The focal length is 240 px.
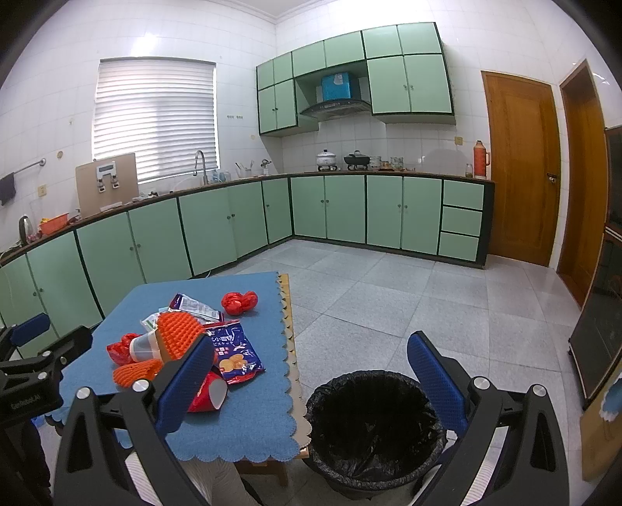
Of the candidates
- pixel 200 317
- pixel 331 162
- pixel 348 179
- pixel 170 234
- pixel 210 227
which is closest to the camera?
pixel 200 317

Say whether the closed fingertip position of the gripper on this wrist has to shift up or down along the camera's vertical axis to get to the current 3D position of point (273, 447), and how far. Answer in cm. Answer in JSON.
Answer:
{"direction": "down", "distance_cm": 19.9}

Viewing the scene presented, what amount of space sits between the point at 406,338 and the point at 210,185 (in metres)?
1.87

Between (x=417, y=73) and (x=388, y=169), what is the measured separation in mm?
1049

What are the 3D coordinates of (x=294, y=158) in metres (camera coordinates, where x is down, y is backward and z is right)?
(-1.504, -3.138, -0.251)

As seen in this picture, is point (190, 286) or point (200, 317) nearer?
point (200, 317)

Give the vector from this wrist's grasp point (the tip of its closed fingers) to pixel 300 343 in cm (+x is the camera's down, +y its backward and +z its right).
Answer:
(36.4, -104.5, -6.0)

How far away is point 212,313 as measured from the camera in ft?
1.58

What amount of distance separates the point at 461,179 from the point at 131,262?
2685mm

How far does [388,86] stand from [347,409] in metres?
2.46

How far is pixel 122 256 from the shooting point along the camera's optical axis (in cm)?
132.3

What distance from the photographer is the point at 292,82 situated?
2229mm

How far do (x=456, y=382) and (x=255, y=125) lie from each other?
10.916 ft

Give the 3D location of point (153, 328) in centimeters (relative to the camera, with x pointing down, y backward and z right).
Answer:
(12.4, -38.2, -31.1)

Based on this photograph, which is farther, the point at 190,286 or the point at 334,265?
the point at 334,265

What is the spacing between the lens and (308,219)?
2696 millimetres

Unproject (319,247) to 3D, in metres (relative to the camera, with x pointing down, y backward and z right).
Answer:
(-0.193, -2.584, 0.085)

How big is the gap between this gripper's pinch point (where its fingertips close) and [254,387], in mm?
273

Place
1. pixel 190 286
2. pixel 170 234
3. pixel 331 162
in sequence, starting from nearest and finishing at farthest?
1. pixel 190 286
2. pixel 170 234
3. pixel 331 162

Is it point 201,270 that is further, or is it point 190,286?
point 201,270

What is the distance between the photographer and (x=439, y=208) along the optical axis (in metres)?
1.83

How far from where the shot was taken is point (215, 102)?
2134 mm

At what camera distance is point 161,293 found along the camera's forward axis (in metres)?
0.65

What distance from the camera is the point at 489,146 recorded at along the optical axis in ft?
5.62

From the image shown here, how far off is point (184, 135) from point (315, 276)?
1.99 m

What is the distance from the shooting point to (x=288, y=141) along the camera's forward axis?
3092 mm

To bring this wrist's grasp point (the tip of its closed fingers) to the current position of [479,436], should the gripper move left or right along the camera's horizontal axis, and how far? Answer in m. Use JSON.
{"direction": "right", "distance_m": 0.051}
